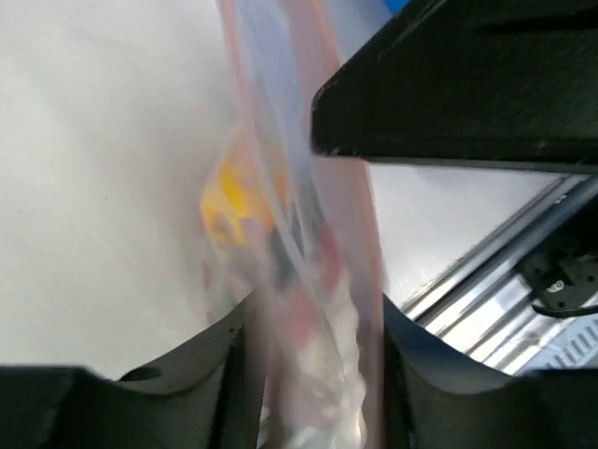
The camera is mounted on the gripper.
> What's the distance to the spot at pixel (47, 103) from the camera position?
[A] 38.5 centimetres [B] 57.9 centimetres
A
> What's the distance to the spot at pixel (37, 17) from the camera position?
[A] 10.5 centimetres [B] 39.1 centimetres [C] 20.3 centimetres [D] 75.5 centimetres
B
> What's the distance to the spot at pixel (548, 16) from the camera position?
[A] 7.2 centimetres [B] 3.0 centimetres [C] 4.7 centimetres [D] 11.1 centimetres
A
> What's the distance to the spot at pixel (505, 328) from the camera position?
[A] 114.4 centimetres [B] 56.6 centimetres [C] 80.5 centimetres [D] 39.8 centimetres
D
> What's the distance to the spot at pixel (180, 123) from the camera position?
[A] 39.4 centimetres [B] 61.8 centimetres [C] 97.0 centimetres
A
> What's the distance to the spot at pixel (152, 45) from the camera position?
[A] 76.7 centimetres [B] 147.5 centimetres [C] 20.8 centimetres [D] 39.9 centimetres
D
